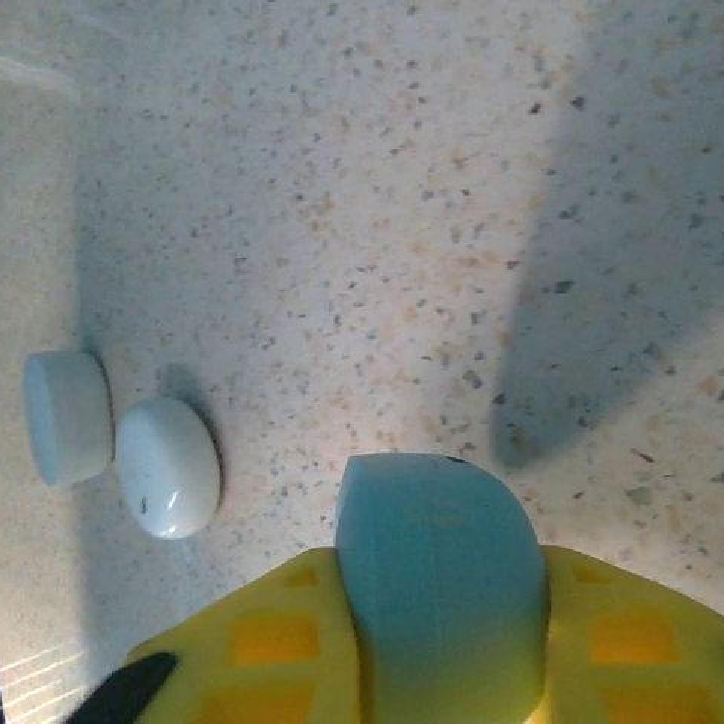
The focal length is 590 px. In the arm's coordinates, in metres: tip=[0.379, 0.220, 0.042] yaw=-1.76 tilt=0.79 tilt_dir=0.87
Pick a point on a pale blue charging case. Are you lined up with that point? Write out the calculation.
Pale blue charging case: at (438, 573)
Going straight down, the gripper lands at: (551, 532)
Offset right in the image ≈ 0.013 m (measured parallel to the ground, though from here the point appears left of the landing spot)
Offset up in the image ≈ 0.013 m (measured parallel to the ground, though from here the point appears below the landing spot)
Image right, in the arm's axes = (cos(yaw), sin(yaw)) = (cos(-1.76), sin(-1.76)) = (-0.188, -0.982)
Image up, in the arm's axes = (-sin(yaw), cos(yaw)) = (0.982, -0.188)
Move = offset right × image right + offset up × image up = 0.013 × (-0.188, -0.982) + 0.013 × (0.982, -0.188) = (0.010, -0.015) m
Goal = tip + move = (0.379, 0.220) + (0.010, -0.015) = (0.389, 0.205) m
Length of the move = √(0.010² + (-0.015)²) = 0.018 m
Lined up (within 0.02 m)? 0.018 < 0.02, so yes
